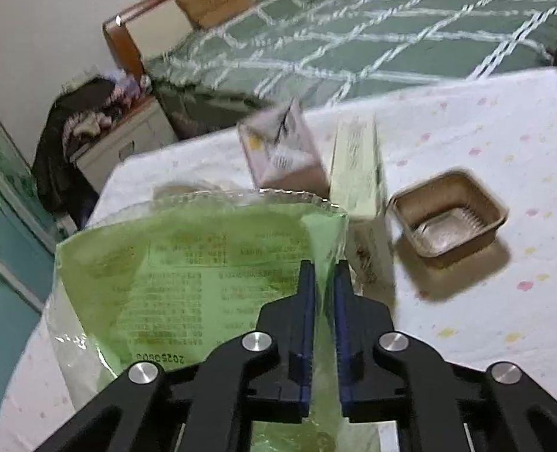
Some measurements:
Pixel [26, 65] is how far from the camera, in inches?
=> roughly 66.3 inches
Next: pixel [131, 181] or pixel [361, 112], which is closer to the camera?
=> pixel [361, 112]
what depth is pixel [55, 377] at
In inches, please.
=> roughly 12.0 inches
